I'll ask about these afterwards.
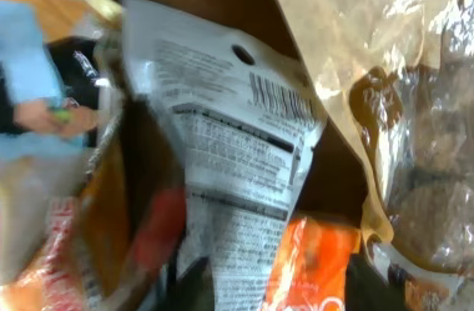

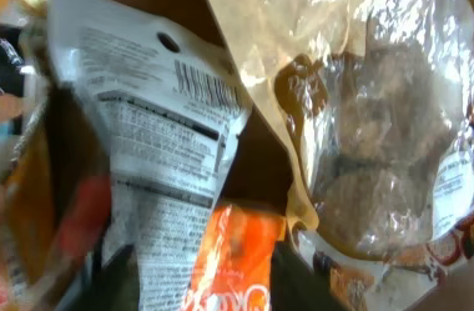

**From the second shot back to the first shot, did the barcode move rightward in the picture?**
Yes.

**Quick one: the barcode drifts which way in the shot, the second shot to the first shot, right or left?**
Right.

